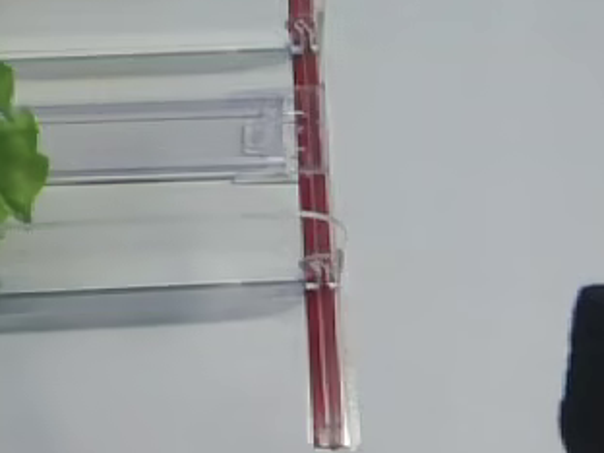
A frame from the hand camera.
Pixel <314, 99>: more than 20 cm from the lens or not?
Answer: yes
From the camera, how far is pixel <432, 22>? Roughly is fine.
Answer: 39 cm
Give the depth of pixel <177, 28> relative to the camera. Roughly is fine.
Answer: 39 cm
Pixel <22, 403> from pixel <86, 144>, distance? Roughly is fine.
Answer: 10 cm
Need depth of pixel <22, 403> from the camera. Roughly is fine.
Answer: 32 cm
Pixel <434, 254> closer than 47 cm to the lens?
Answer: yes
